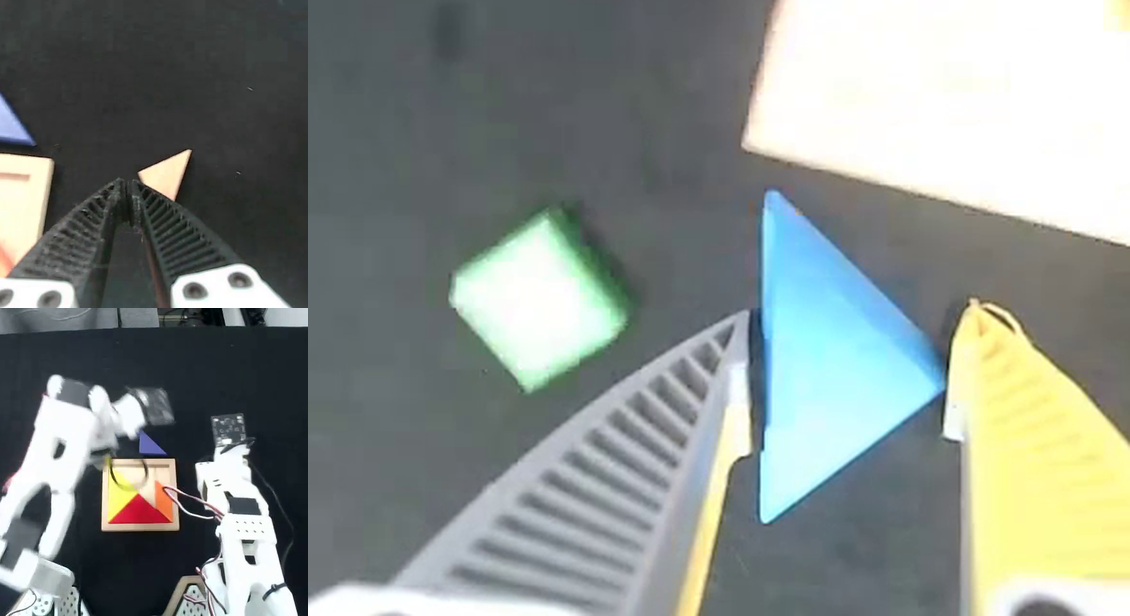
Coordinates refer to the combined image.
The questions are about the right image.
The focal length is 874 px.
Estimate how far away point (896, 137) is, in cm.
20.8
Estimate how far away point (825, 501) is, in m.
0.260
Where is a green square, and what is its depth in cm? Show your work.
Pixel: (541, 299)
Endpoints: (483, 341), (608, 252)
Apparent size = sqrt((608 - 483)**2 + (341 - 252)**2) = 153 px
Physical size ~ 4.3 cm
Distance = focal length * physical size / apparent size = 874 * 4.3 / 153 = 24.6 cm
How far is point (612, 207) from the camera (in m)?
0.229
